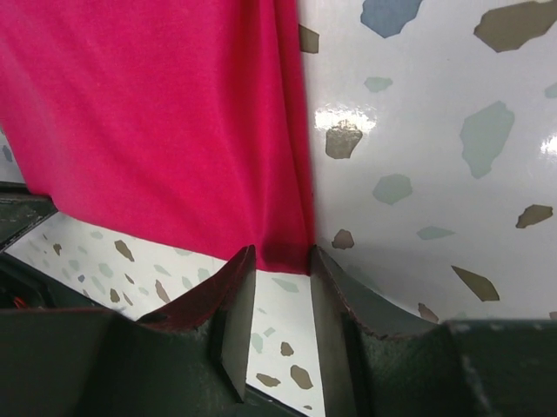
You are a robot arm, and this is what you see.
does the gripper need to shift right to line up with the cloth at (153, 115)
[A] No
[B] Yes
A
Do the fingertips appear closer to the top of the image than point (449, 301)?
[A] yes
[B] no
A
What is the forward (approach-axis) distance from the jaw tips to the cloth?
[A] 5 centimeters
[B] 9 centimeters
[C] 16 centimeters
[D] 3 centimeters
A
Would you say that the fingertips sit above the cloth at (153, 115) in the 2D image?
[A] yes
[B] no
B
